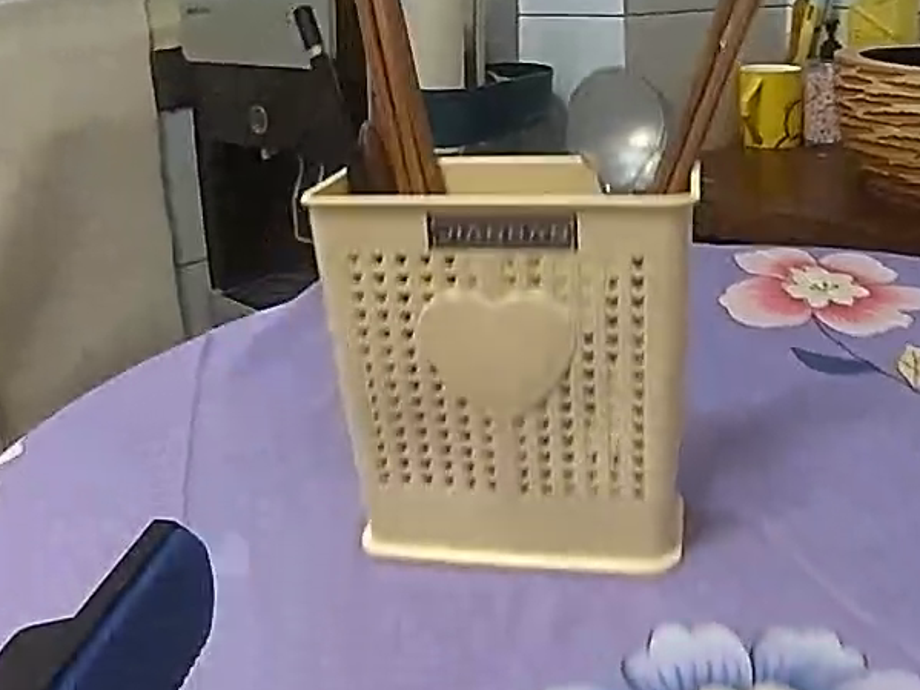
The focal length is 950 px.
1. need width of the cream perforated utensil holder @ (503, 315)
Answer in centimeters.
Somewhere near 13.0 cm.
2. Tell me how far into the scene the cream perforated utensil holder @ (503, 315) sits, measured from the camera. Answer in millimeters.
That's 332 mm.
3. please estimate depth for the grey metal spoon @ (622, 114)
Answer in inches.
Roughly 14.5 in.
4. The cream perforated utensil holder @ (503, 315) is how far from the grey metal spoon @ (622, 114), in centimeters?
9.5 cm or so.
